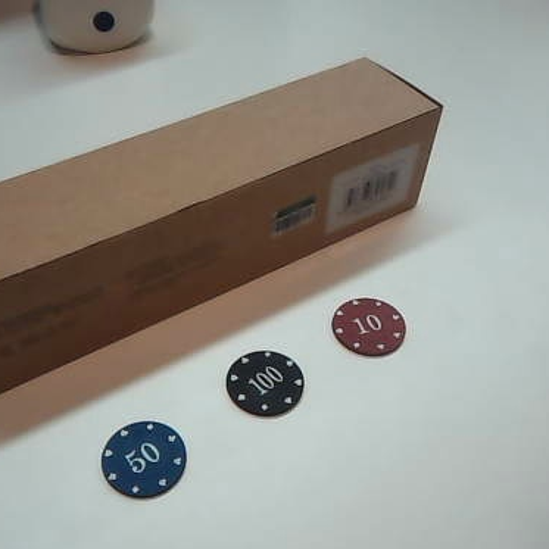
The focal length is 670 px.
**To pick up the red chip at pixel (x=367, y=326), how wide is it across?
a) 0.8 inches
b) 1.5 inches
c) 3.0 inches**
b) 1.5 inches

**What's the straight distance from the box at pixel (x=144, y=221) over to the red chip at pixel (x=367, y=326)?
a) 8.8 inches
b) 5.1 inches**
b) 5.1 inches

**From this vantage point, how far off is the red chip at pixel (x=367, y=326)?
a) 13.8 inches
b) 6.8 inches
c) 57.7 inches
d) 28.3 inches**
a) 13.8 inches

